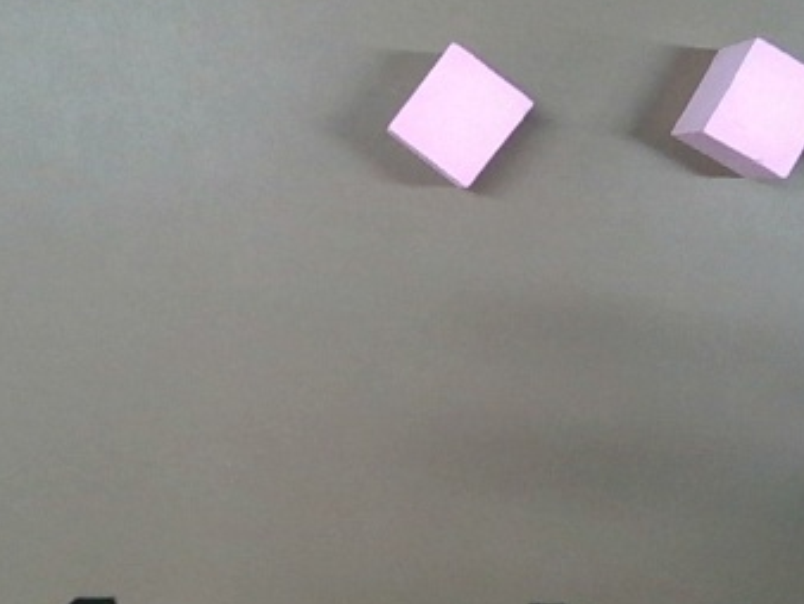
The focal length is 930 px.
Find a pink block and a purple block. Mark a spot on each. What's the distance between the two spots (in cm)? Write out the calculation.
Pink block: at (462, 110), depth ≈ 54.1 cm
Purple block: at (759, 103), depth ≈ 54.5 cm
Offset in the image plane ≈ 17.7 cm
Depth offset = 54.5 − 54.1 = 0.4 cm
Straight-line distance = √(offset in the image plane² + depth offset²) = √(17.7² + 0.4²) = 17.7 cm
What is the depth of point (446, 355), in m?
0.62
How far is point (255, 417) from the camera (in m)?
0.63
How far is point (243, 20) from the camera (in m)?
0.59
